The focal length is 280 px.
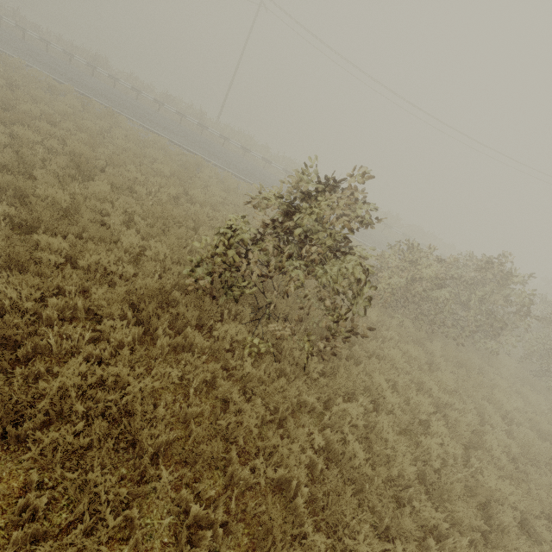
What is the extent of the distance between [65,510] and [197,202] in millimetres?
9453

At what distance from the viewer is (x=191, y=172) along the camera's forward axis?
12430 millimetres

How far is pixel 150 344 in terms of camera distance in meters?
4.81

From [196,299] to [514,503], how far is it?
7344mm

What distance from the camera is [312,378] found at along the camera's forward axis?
5.35 metres

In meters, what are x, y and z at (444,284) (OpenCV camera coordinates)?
(6.04, 0.29, 9.89)

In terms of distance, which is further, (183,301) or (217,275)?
(217,275)

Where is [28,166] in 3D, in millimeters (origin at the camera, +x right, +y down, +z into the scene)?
(-6366, -2823, 7086)

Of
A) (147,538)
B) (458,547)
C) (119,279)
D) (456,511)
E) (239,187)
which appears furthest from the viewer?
(239,187)

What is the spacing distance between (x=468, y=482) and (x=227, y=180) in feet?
44.1

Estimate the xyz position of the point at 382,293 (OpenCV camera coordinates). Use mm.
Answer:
(3657, 607, 9477)

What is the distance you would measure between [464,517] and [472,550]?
1.28 feet

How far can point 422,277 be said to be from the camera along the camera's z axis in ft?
31.5

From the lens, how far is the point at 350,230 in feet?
15.7

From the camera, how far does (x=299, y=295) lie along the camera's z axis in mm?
5625

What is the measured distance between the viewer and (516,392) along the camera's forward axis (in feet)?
32.0

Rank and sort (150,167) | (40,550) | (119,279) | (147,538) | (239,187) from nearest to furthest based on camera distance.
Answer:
(40,550) < (147,538) < (119,279) < (150,167) < (239,187)

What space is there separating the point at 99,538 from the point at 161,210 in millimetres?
7540

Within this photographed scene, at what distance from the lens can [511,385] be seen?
30.8 ft

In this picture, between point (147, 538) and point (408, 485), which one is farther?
point (408, 485)

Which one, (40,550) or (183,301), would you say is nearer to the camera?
(40,550)
